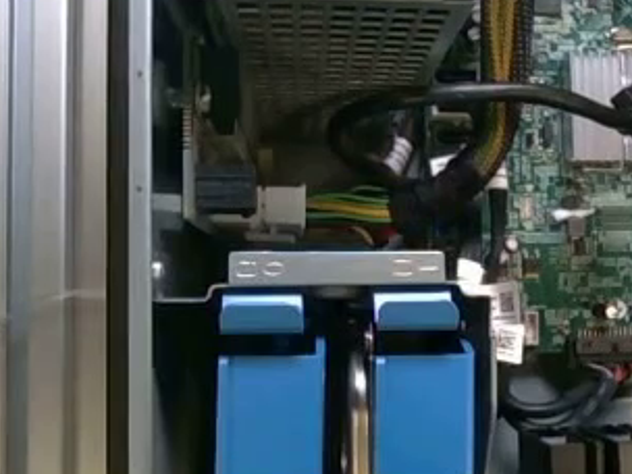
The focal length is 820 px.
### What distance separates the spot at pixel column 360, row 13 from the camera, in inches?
about 6.9 inches

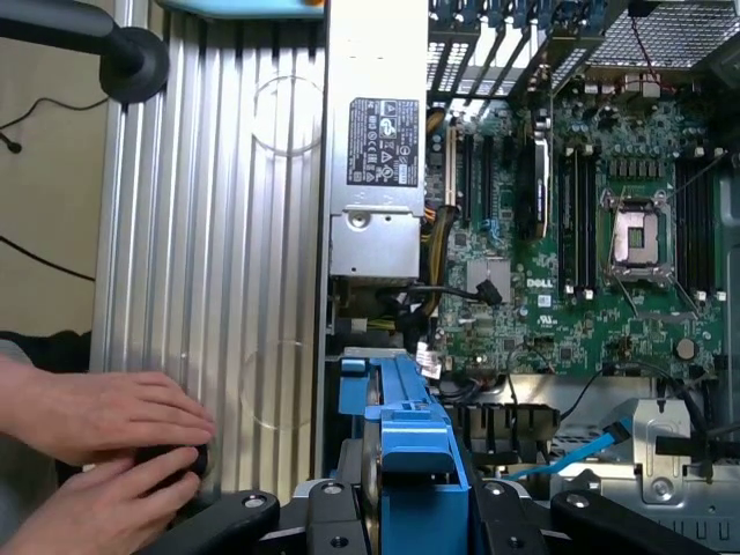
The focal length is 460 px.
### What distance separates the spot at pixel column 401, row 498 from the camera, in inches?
about 4.1 inches

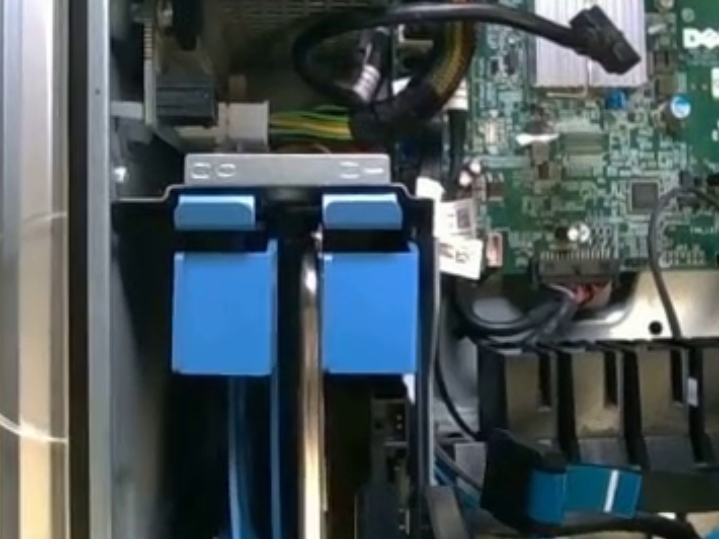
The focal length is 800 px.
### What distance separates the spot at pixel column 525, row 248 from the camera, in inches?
about 12.5 inches

